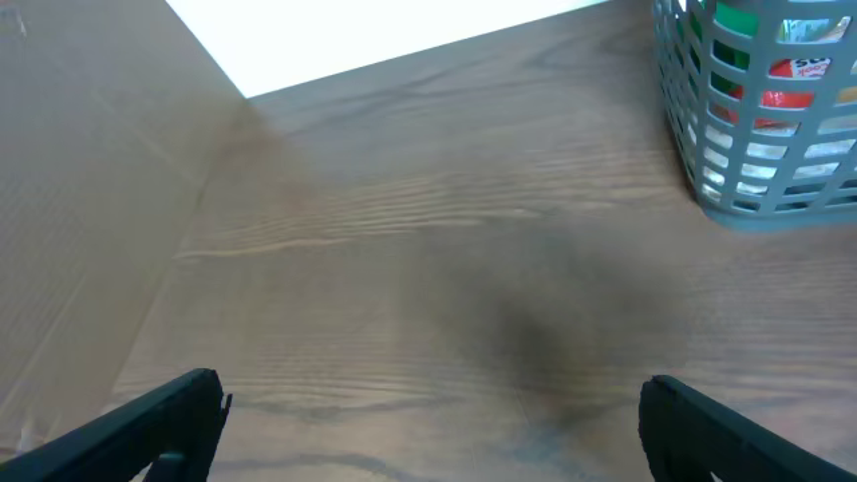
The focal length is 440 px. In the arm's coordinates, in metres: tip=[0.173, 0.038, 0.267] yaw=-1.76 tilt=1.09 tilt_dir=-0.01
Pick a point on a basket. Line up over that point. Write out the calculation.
Basket: pixel (757, 71)
Spot straight below the gripper: below the image
Offset right in the image ≈ 0.149 m
Offset up in the image ≈ 0.177 m
Image right, in the arm's axes = (cos(yaw), sin(yaw)) = (cos(-1.76), sin(-1.76)) = (-0.188, -0.982)
Image up, in the arm's axes = (-sin(yaw), cos(yaw)) = (0.982, -0.188)
Move = offset right × image right + offset up × image up = 0.149 × (-0.188, -0.982) + 0.177 × (0.982, -0.188) = (0.146, -0.180) m
Target = tip + move = (0.173, 0.038) + (0.146, -0.180) = (0.319, -0.142) m
Distance to move = √(0.146² + (-0.180)²) = 0.232 m
Lined up before moving (within 0.02 m)? 0.232 ≥ 0.02, so no
